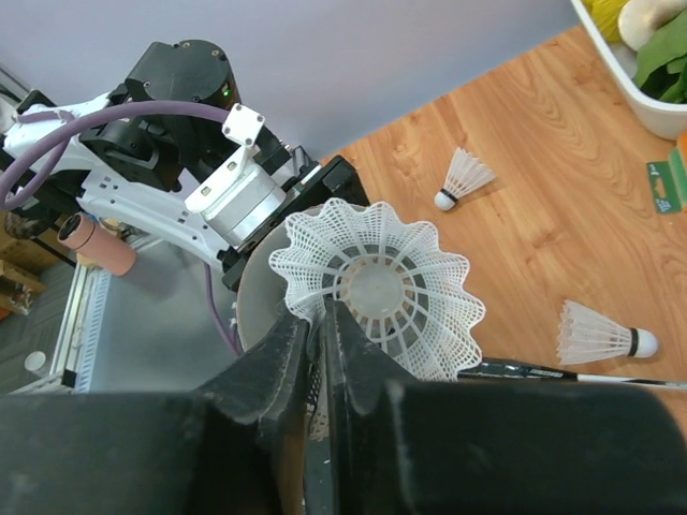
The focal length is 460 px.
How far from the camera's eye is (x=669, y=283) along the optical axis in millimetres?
462

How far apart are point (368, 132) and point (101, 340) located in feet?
2.063

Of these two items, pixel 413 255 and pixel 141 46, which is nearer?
pixel 413 255

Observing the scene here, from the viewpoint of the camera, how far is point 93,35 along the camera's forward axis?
0.639 meters

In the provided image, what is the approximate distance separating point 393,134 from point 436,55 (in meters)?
0.143

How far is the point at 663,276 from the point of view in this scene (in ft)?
1.531

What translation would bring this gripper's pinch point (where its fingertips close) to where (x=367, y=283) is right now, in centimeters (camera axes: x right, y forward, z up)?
(2.2, 1.0, 0.8)

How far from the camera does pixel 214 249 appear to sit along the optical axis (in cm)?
54.4

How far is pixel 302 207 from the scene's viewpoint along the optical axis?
0.996ft

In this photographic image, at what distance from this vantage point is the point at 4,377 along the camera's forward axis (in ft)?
7.889

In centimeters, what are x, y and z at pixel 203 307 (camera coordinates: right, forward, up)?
(-23.3, 75.2, -8.2)

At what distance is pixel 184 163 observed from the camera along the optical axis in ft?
1.186

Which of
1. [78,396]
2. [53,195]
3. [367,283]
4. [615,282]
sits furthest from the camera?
[53,195]

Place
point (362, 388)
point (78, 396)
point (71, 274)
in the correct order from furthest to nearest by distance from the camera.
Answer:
point (71, 274) → point (362, 388) → point (78, 396)

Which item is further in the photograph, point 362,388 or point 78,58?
point 78,58

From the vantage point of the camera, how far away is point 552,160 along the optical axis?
593 mm

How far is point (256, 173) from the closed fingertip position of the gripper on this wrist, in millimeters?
115

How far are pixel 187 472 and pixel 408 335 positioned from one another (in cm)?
12.7

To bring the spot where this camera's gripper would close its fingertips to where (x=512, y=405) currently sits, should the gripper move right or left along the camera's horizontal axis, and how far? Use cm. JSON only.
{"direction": "right", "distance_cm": 2.6}

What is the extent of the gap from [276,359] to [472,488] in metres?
0.067

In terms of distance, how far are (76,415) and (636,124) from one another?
669 mm

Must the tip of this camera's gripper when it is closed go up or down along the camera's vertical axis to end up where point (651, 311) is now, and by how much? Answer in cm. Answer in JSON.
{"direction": "down", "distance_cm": 3.5}

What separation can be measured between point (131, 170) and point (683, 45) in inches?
22.72

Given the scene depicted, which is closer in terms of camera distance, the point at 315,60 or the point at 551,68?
the point at 551,68

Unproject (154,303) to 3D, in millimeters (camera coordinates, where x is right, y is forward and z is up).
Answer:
(-345, 818, -83)

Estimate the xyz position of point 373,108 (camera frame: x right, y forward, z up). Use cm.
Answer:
(5.0, 80.7, 26.0)

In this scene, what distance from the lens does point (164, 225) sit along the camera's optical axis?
54.5 cm
